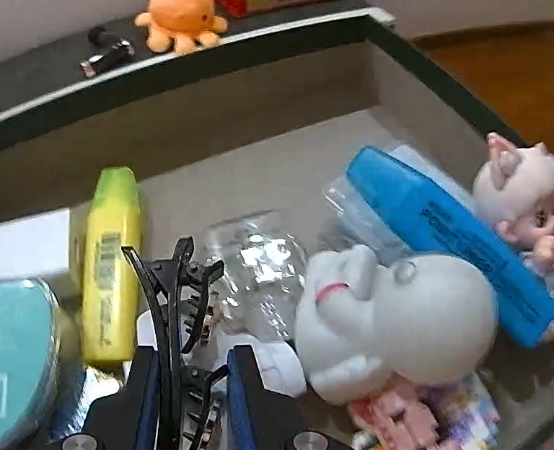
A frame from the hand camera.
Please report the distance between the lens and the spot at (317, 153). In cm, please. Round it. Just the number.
25
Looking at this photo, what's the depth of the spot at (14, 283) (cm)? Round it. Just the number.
15
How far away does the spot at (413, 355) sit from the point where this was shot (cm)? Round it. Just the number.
13
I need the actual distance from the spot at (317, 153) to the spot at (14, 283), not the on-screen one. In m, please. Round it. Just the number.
0.17
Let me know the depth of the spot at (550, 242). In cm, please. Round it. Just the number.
14
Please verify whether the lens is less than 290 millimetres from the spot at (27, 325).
Yes
